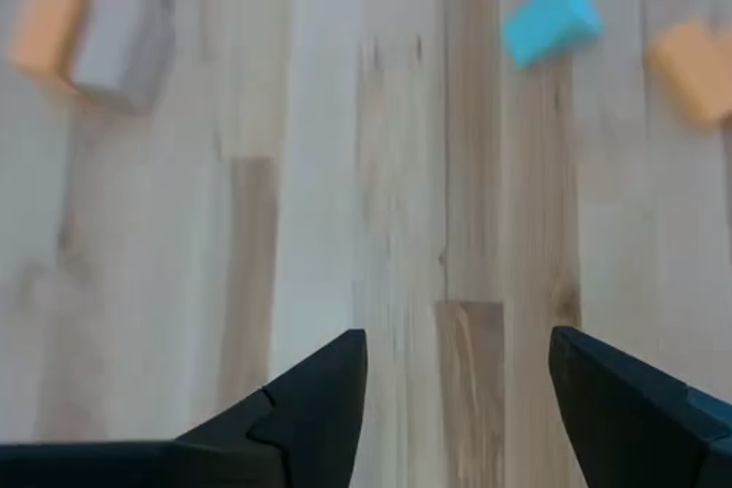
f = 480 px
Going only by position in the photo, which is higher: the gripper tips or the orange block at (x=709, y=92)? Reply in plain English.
In the photo, the orange block at (x=709, y=92) appears higher than the gripper tips.

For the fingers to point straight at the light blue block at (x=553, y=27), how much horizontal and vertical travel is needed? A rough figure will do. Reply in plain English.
Just 3 inches right and 4 inches up.

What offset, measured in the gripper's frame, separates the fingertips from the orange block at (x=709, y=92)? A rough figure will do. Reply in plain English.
The fingertips need to go 6 inches right, 2 inches up and 8 inches forward.

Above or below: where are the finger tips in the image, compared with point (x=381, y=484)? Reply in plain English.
In the image, the finger tips are above point (x=381, y=484).

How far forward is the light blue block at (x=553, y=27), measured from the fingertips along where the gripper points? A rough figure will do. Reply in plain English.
Roughly 8 inches.

